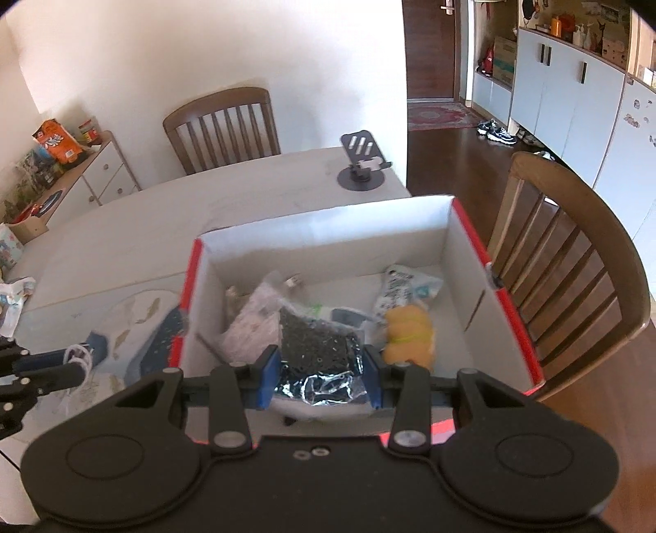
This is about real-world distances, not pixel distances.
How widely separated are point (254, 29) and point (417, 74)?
209.4cm

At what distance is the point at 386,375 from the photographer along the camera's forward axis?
0.098 meters

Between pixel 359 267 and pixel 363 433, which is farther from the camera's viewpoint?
pixel 359 267

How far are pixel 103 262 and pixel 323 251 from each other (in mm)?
451

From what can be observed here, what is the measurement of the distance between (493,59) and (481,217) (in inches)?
61.83

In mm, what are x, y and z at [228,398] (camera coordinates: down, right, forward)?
(31, -24, 72)

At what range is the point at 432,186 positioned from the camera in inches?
64.89

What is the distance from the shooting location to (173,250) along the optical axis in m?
0.462

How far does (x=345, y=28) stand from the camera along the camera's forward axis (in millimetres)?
836

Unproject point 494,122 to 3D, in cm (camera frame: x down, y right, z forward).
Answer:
(-125.9, 137.7, 192.5)

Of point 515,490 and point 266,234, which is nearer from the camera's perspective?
point 515,490

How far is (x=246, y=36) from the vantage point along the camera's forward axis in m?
0.824

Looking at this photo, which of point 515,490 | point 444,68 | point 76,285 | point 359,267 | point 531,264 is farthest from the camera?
point 444,68

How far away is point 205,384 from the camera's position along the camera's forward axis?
0.289 ft

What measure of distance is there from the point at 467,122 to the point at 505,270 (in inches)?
83.29

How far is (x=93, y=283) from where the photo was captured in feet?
1.475

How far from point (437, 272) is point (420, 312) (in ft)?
0.375

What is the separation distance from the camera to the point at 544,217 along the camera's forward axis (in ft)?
4.369

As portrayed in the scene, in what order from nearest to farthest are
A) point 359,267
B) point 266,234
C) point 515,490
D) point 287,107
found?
point 515,490 → point 266,234 → point 359,267 → point 287,107

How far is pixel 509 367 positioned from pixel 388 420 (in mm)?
121

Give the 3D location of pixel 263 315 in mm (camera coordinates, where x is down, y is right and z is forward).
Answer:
(30, -49, 255)

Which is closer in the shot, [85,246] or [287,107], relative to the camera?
[85,246]

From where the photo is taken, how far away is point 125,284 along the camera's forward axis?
432 millimetres
